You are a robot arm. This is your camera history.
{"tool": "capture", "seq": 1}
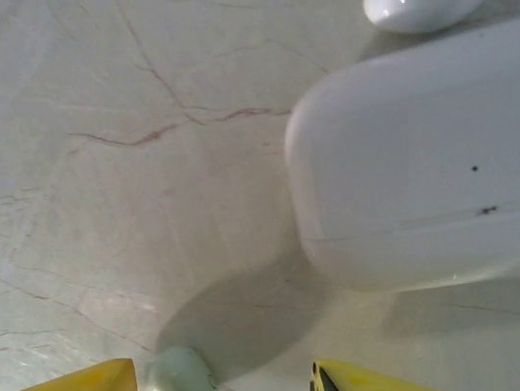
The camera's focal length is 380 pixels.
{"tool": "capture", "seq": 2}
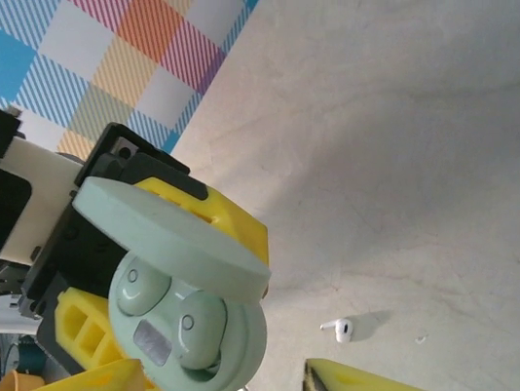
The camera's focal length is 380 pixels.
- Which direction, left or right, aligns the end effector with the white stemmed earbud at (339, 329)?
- right
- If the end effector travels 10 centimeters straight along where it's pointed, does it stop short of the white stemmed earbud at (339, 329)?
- yes
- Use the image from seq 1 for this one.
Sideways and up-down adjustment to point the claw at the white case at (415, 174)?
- right by 3.2 centimeters, up by 5.3 centimeters
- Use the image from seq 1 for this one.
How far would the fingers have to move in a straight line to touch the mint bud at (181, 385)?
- 1.6 centimeters
